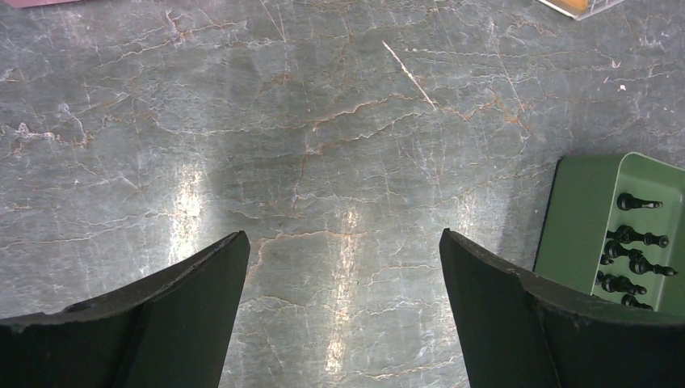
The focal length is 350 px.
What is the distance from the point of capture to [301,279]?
26.5cm

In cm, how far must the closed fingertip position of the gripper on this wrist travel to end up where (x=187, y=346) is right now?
7.4

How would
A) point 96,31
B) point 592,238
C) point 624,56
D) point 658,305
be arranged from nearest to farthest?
1. point 96,31
2. point 592,238
3. point 624,56
4. point 658,305

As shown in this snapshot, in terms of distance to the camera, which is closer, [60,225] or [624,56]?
[60,225]

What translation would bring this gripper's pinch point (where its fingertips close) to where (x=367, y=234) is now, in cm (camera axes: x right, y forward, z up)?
(1.7, 12.7, -1.3)

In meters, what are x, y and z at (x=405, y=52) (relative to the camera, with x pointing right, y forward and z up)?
(0.046, 0.274, 0.112)

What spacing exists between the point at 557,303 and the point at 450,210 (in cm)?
22.6

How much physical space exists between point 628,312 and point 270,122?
0.226 meters

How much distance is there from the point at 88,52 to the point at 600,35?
42.2 cm

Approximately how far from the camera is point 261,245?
25.4 centimetres

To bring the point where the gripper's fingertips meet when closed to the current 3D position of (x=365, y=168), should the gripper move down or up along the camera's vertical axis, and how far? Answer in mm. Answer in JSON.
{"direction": "up", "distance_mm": 39}

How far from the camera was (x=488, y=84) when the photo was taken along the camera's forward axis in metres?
0.297

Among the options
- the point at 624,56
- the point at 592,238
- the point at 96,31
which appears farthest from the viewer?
the point at 624,56

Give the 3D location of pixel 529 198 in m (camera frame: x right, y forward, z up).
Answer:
(0.167, 0.319, -0.004)

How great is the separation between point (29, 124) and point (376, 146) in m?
0.224

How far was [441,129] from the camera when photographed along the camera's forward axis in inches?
11.33

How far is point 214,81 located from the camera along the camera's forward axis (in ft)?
0.776

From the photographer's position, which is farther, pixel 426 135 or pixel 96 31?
pixel 426 135

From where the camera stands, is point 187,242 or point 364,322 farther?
point 364,322

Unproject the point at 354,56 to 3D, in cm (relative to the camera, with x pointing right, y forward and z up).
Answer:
(0.5, 26.2, 10.4)

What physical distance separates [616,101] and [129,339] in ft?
1.404

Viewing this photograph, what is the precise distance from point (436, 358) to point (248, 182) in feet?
0.723

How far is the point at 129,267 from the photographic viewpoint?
23.1 centimetres

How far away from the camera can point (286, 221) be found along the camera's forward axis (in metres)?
0.258

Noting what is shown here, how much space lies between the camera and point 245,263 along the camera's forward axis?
0.144 metres

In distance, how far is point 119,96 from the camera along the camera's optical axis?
22.1 centimetres

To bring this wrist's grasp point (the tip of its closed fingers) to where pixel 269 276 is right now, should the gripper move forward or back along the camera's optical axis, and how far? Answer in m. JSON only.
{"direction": "forward", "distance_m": 0.108}
